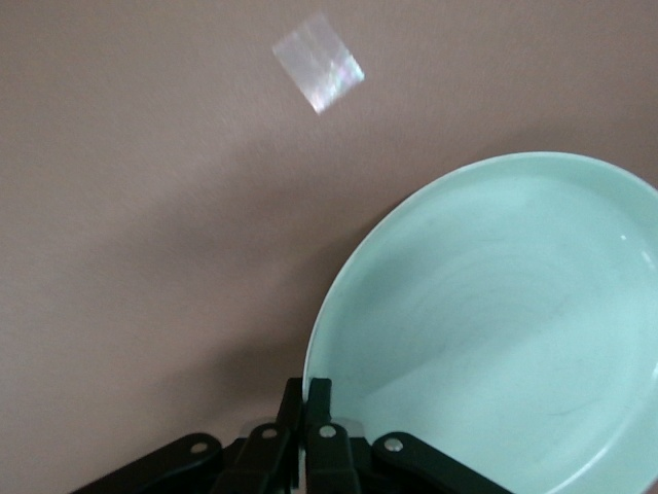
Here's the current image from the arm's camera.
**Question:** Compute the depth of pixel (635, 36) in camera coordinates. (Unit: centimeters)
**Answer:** It's 15.9cm away.

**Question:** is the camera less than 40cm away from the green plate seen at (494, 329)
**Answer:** Yes

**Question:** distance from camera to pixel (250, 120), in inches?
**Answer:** Estimated at 6.1in.

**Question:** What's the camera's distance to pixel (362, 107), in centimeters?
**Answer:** Approximately 15.7cm.

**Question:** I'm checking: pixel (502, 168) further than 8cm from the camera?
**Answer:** Yes

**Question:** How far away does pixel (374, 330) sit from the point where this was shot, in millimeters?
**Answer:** It's roughly 168mm from the lens.

